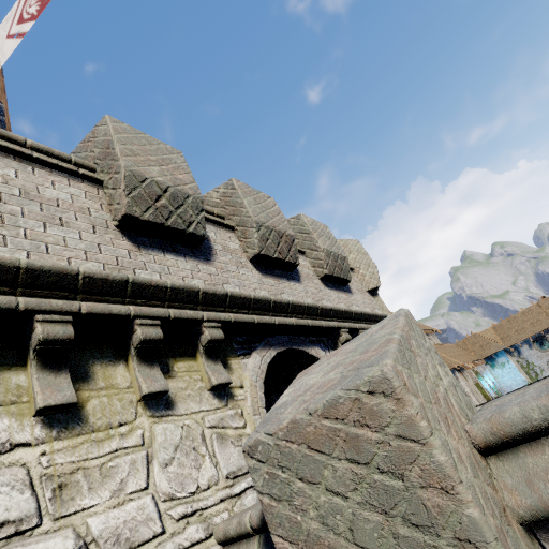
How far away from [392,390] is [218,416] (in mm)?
2922

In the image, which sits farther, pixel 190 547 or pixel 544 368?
pixel 544 368

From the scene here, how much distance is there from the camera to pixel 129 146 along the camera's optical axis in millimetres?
4835

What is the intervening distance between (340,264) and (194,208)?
4731mm

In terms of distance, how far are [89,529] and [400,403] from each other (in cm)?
268

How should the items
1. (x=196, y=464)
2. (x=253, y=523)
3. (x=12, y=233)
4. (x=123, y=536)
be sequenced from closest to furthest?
(x=123, y=536) → (x=253, y=523) → (x=12, y=233) → (x=196, y=464)

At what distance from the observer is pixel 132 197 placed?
4.40 m

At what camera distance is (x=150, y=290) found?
4115 mm

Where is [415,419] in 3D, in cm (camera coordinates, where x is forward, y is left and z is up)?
(183, -75, -79)

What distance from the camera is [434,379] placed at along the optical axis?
2.39 metres

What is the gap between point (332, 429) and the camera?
6.86 feet

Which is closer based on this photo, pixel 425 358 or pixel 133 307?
pixel 425 358

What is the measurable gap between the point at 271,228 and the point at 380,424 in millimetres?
5199

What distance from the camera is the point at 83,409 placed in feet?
10.3

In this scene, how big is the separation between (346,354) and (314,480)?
110cm

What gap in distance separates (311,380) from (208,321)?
2117 mm

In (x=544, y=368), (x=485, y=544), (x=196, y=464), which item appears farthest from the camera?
(x=544, y=368)

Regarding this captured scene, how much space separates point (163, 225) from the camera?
4.70 m

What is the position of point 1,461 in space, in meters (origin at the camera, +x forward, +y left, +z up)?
(2.47, 2.12, -1.46)

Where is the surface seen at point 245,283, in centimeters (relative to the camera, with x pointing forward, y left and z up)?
(577, 51, -17)

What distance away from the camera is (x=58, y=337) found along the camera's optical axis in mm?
3069

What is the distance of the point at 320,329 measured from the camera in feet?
23.2

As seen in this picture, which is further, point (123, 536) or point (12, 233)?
point (12, 233)
